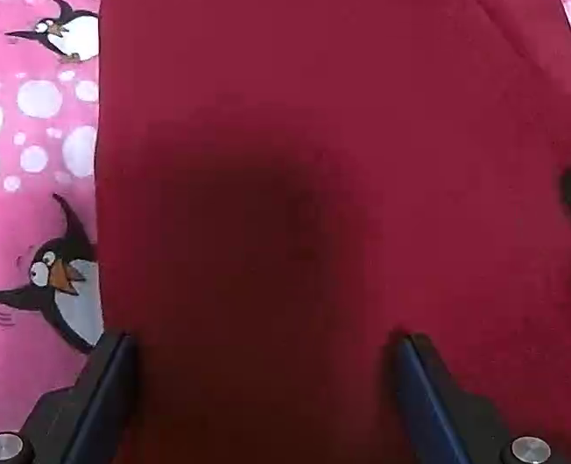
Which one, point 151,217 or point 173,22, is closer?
point 151,217

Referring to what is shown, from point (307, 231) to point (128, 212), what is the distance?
46 mm

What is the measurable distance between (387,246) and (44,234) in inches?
4.03

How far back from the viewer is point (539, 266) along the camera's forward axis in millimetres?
146

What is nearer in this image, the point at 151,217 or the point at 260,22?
the point at 151,217

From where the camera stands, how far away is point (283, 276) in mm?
132

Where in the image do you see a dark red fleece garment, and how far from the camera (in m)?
(316, 134), 0.150 m

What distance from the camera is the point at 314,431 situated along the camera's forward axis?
0.118m

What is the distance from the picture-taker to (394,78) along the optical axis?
16.5 centimetres

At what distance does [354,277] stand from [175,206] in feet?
0.161

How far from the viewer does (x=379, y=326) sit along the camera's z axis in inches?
5.14

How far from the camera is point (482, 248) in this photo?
0.145m

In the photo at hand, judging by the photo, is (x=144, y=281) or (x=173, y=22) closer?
(x=144, y=281)

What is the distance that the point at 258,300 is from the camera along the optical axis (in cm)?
12.9

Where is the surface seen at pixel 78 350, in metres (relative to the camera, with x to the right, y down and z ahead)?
(-0.057, 0.033, 0.139)

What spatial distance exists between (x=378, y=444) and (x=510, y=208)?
8.0cm

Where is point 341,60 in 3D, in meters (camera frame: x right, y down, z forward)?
(0.018, -0.054, 0.165)

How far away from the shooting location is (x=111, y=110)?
0.149 metres
